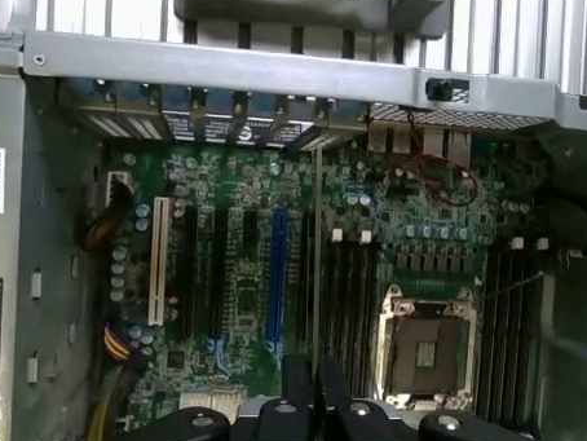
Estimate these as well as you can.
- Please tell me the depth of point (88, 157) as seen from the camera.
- 30.8 cm.
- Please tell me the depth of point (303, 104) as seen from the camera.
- 25.2 cm.
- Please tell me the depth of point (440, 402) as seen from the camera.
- 38.7 cm.
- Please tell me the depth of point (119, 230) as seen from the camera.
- 34.5 cm.
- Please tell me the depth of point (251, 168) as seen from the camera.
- 35.9 cm.
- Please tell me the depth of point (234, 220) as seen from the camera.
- 35.9 cm.
